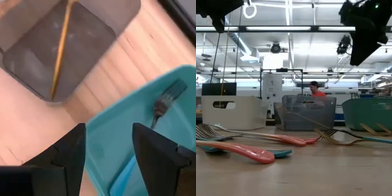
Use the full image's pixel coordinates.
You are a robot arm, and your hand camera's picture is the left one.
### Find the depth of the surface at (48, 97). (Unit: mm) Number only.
274

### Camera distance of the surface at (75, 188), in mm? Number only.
74

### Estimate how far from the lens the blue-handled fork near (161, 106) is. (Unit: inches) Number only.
11.1

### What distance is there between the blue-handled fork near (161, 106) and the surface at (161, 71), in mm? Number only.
79

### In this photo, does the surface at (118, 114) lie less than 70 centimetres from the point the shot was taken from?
yes

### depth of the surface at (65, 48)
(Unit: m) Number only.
0.298

